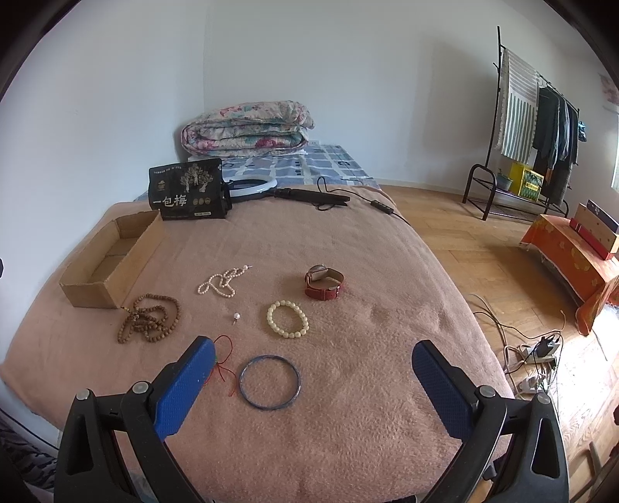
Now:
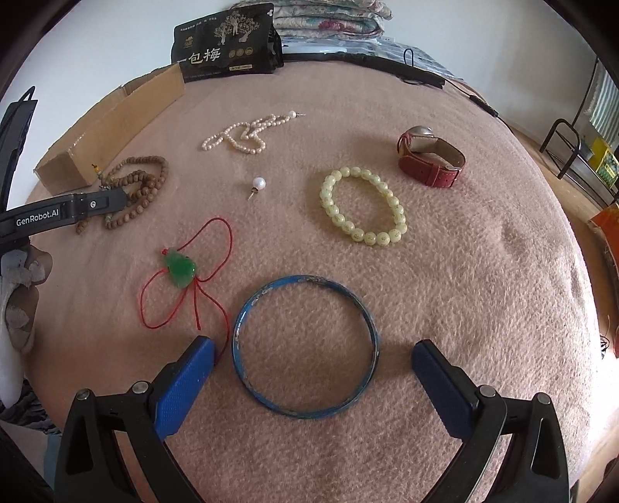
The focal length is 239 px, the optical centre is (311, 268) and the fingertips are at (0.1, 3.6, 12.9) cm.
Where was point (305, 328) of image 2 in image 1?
[268, 375]
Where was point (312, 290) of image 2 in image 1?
[269, 360]
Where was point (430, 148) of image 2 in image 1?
[325, 275]
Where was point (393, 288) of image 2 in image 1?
[304, 354]
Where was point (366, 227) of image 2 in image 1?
[289, 330]
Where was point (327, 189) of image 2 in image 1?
[269, 315]
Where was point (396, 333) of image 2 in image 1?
[307, 371]
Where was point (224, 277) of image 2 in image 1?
[230, 360]
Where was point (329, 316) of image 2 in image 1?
[277, 369]
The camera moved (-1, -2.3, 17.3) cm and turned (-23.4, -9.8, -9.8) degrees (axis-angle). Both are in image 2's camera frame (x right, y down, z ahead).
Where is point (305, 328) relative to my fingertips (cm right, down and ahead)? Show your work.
Same point in image 1: (268, 375)
Lens distortion: too large to triangulate
Depth: about 11.2 cm
Right of the camera = (x - centre x) * depth / focal length = (305 - 311) * 11.2 / 239 = -0.3 cm
Down from the camera = (y - centre y) * depth / focal length = (328 - 268) * 11.2 / 239 = 2.8 cm
From the fingertips = (right, down, depth) - fingertips = (-0.3, 2.8, 11.2) - (0.1, 3.6, 12.9) = (-0.4, -0.8, -1.7) cm
Would the fingertips close on that exact spot? maybe
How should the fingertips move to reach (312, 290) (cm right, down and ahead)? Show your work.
Same point in image 1: (269, 360)
Lens distortion: too large to triangulate
Depth: about 12.1 cm
Right of the camera = (x - centre x) * depth / focal length = (312 - 311) * 12.1 / 239 = 0.1 cm
Down from the camera = (y - centre y) * depth / focal length = (290 - 268) * 12.1 / 239 = 1.1 cm
From the fingertips = (right, down, depth) - fingertips = (0.1, 1.1, 12.1) - (0.1, 3.6, 12.9) = (0.0, -2.5, -0.8) cm
Would the fingertips close on that exact spot? no
